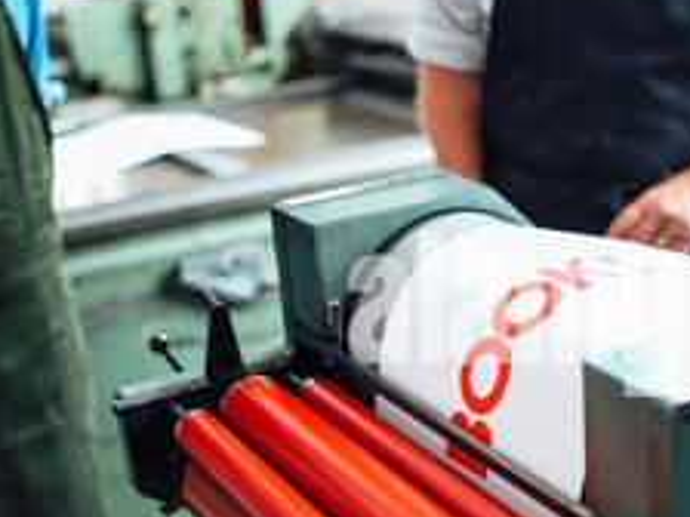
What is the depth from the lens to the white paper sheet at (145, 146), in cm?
187.6
